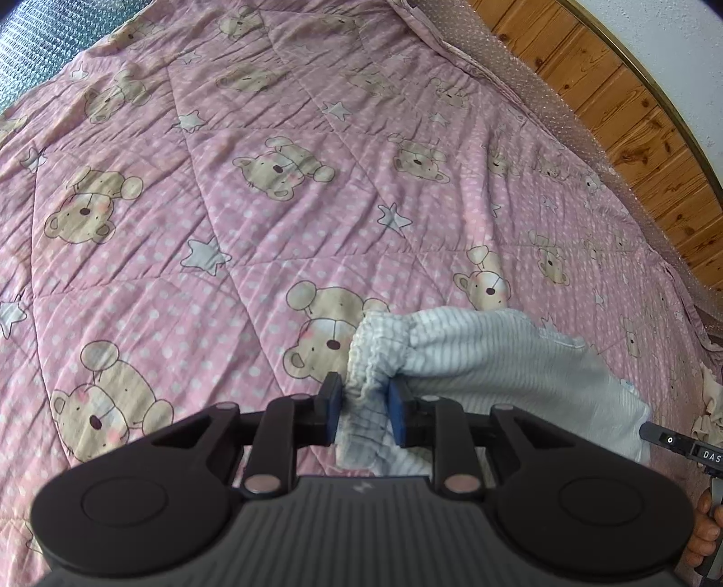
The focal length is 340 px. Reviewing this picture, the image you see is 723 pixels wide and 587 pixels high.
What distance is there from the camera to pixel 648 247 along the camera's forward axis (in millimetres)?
481

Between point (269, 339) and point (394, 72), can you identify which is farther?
point (394, 72)

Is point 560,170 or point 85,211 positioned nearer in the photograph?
point 85,211

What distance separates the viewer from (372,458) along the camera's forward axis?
0.468 feet

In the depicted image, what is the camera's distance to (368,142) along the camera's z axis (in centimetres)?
25.8

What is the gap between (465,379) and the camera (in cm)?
16.1

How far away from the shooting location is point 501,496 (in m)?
0.053

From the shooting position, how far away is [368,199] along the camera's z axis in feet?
0.743

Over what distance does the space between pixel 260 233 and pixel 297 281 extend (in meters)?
0.037

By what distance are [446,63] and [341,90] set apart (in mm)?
216

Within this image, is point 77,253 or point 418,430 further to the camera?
point 77,253

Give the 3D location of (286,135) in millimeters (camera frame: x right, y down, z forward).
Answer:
(-58, -129, 226)

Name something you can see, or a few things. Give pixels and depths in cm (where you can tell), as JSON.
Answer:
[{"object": "small pale ribbed garment", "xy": [497, 352], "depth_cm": 16.7}, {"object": "wooden headboard", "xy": [633, 113]}]

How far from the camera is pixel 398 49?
0.348m

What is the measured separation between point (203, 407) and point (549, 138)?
559 mm

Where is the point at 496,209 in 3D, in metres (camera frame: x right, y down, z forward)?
(0.124, -0.091, 0.290)

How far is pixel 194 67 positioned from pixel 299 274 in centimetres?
23.6

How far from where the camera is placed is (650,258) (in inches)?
17.94
